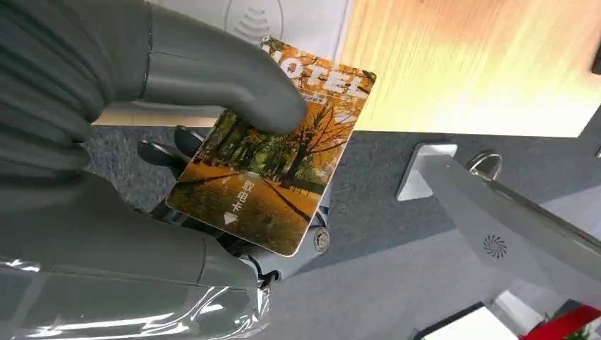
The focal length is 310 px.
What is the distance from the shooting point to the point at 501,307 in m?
3.364

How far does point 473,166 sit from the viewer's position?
1745 mm
